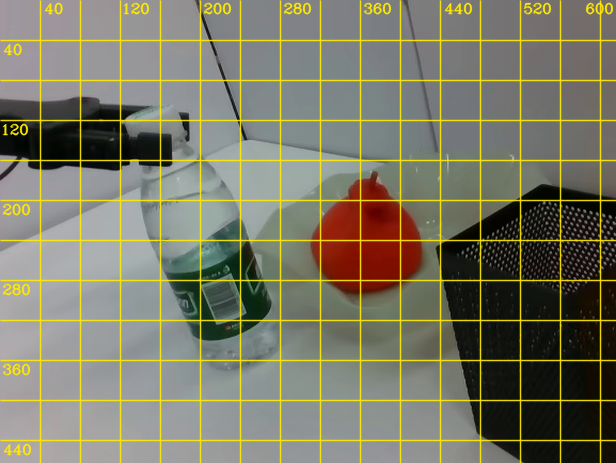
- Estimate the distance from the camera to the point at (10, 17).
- 30.5 inches
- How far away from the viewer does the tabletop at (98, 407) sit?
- 17.8 inches
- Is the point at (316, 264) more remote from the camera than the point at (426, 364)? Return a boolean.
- true
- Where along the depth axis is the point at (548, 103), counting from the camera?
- 20.2 inches
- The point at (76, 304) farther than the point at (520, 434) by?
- 12.5 inches
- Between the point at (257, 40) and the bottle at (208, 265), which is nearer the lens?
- the bottle at (208, 265)
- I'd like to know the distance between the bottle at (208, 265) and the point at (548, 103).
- 11.8 inches
